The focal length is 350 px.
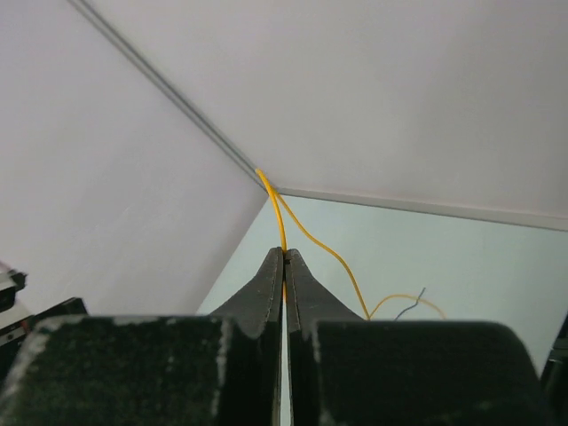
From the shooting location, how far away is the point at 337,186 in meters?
0.934

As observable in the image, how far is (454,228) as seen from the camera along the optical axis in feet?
2.274

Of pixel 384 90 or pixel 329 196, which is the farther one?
pixel 329 196

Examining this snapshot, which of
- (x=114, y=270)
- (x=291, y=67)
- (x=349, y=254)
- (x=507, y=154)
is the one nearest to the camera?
(x=507, y=154)

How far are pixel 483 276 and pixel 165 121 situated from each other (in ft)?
2.773

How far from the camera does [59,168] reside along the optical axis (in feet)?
2.652

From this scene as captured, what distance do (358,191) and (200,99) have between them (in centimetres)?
48.2

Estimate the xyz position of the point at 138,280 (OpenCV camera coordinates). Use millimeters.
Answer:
(-416, 182, 958)

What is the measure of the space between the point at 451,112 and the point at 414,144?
4.35 inches

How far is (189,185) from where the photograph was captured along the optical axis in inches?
40.11

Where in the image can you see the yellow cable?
(282, 232)

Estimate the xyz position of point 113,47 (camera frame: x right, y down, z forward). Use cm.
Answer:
(-43.2, -41.5, 84.9)

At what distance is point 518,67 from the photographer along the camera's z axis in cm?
41.3

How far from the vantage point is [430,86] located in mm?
501

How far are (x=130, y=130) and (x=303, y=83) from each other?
0.505 m

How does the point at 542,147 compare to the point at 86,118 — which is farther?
the point at 86,118

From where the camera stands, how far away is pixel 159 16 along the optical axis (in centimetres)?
69.2

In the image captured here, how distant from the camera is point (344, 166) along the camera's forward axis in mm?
824
